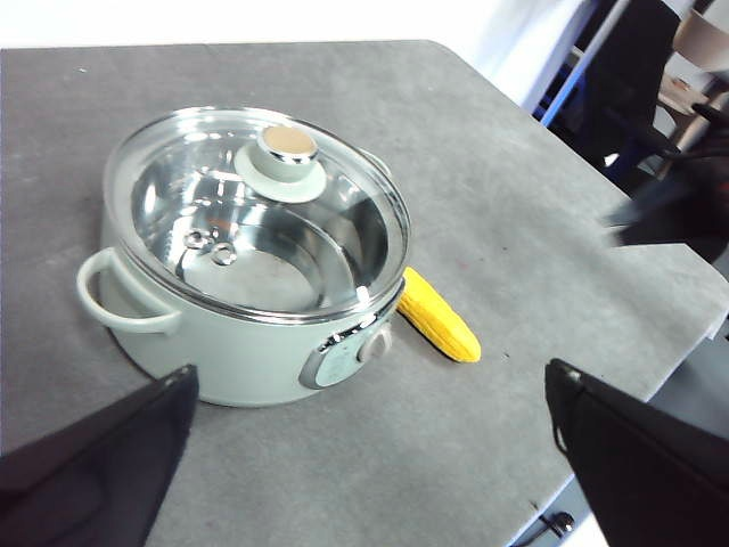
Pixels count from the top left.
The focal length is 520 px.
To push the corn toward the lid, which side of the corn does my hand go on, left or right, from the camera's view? right
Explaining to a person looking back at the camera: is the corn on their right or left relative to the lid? left
